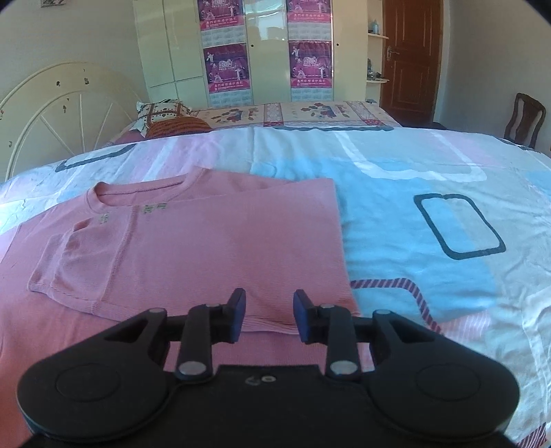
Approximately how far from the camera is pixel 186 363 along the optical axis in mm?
58

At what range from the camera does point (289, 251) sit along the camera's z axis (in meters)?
0.22

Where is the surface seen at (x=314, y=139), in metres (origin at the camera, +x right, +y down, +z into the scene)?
(0.074, -0.161, 0.402)

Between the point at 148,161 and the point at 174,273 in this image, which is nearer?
the point at 174,273

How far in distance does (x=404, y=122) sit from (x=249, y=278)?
315.1 cm

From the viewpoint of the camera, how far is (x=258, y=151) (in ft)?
1.24

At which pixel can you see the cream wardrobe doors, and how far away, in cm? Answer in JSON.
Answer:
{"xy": [172, 45], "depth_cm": 162.7}

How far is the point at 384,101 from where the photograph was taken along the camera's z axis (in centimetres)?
241.1

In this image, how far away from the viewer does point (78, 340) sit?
16.2 centimetres

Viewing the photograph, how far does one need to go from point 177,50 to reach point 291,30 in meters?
0.97

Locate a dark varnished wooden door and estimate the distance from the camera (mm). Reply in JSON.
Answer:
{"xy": [412, 59], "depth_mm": 2042}

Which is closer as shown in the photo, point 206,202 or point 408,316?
point 408,316

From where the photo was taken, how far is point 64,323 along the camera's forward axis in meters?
0.17

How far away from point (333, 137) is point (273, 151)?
0.11 m

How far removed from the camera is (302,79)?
194.8 centimetres

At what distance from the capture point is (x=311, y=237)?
0.755ft

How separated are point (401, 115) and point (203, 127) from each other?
2461 mm

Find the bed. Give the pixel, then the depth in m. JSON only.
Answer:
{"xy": [430, 221], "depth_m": 0.246}

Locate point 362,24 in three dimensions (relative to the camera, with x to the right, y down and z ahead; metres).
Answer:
(0.811, -1.860, 1.569)
